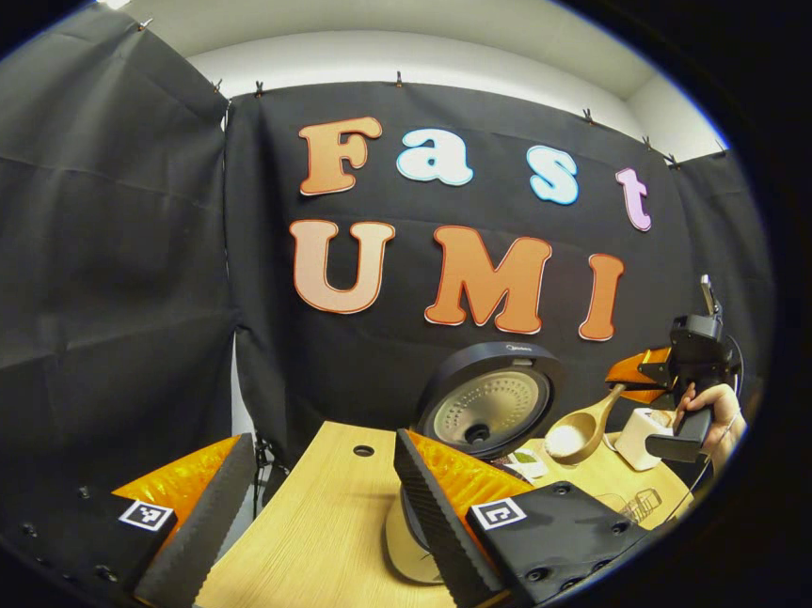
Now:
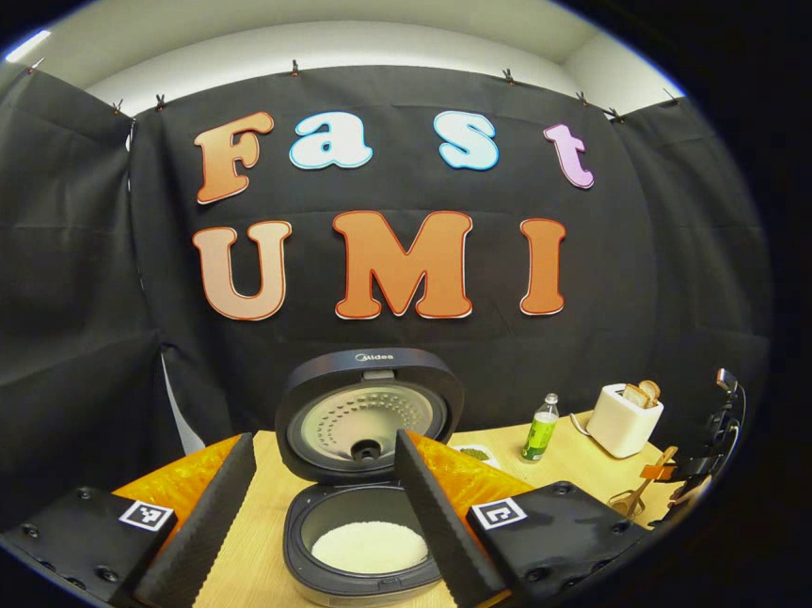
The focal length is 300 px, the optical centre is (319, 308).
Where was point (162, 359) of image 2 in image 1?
[233, 341]
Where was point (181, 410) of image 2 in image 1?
[243, 395]
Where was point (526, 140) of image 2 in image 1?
[601, 181]
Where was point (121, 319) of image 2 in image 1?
[204, 296]
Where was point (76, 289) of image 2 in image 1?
[166, 259]
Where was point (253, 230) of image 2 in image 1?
[356, 228]
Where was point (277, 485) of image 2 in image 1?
[352, 475]
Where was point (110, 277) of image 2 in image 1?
[199, 253]
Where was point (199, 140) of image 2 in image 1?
[304, 133]
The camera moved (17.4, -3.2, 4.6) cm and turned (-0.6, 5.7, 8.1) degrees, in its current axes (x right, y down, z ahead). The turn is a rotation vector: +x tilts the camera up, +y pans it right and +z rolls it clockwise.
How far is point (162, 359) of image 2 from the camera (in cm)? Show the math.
Same point in image 1: (233, 341)
Lens distortion: too large to triangulate
Depth: about 94.8 cm
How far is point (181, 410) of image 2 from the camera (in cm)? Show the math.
Same point in image 1: (243, 395)
Lens distortion: too large to triangulate
Depth: about 97.2 cm
